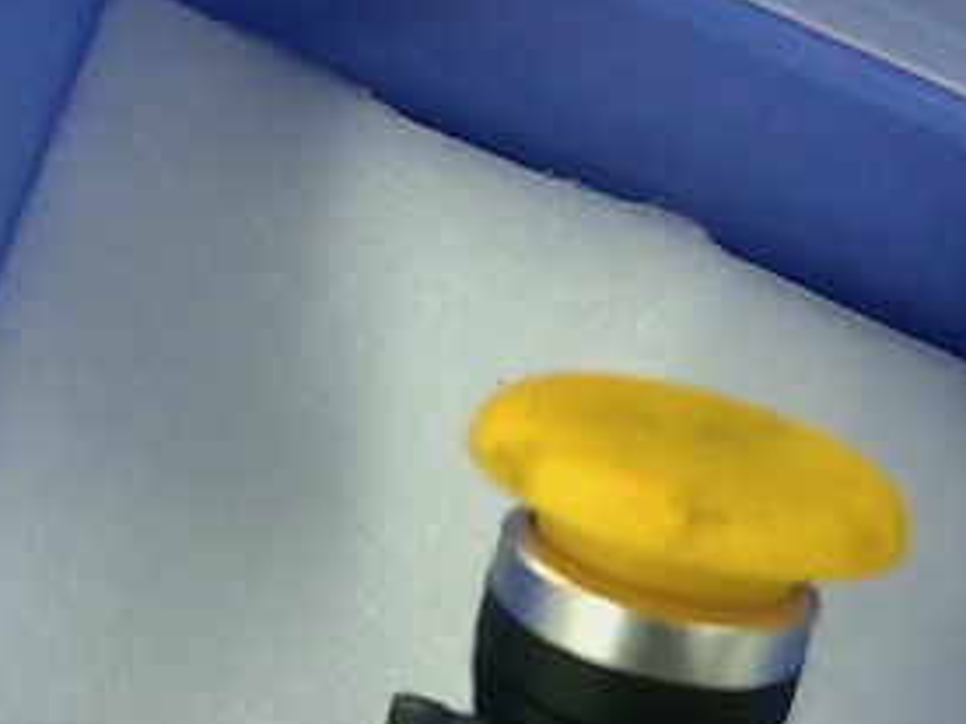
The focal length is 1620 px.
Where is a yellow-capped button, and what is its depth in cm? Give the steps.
Location: (680, 501)
Edge pixels: (471, 442), (892, 562)
Size in pixels = √((892 − 471)² + (562 − 442)²) = 438 px
Actual size ≈ 4.1 cm
Depth = focal length × actual size ÷ size in pixels = 1620 × 4.1 ÷ 438 = 15.2 cm
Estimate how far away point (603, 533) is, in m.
0.147
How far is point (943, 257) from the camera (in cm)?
22.3
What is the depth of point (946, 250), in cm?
22.1
